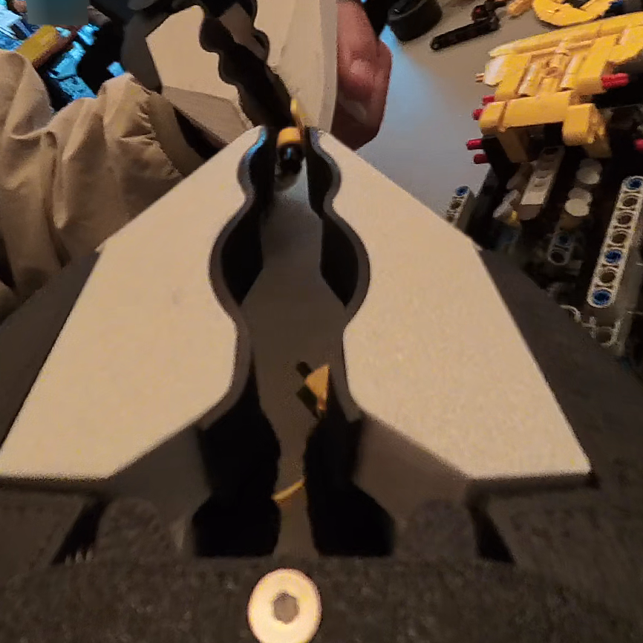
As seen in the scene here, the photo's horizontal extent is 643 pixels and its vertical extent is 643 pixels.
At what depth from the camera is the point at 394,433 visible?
2.84 inches

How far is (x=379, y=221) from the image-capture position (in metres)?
0.100

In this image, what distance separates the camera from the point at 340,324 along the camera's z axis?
12.33 inches

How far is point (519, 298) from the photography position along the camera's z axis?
89 mm

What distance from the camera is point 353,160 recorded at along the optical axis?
0.378 feet

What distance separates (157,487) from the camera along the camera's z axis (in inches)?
2.78
